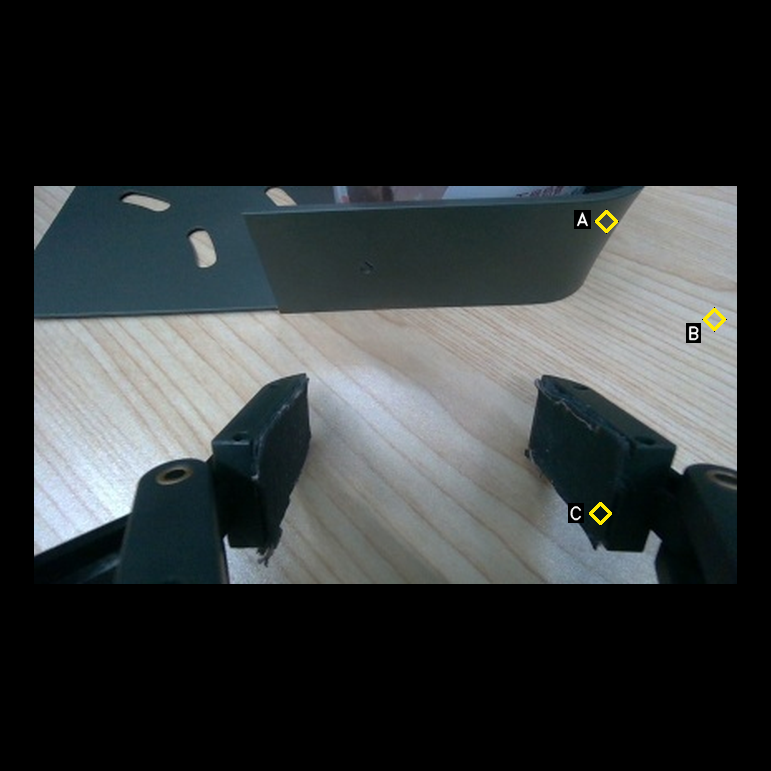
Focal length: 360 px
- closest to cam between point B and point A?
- Point A is nearer the lens.
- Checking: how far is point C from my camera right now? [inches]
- Maybe 2.6 in.
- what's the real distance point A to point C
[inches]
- About 3.5 in, straight-line.
